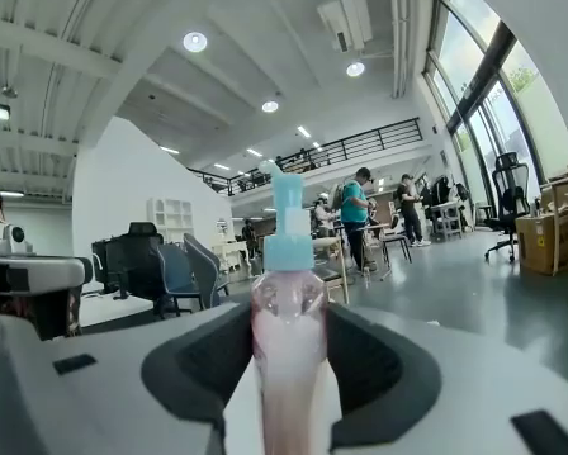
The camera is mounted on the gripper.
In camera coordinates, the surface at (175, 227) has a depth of 382 centimeters.
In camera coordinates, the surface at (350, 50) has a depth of 368 centimeters.
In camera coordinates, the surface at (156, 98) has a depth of 468 centimeters.
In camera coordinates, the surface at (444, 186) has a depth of 366 centimeters.
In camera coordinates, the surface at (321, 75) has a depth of 492 centimeters.
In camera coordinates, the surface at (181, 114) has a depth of 576 centimeters.
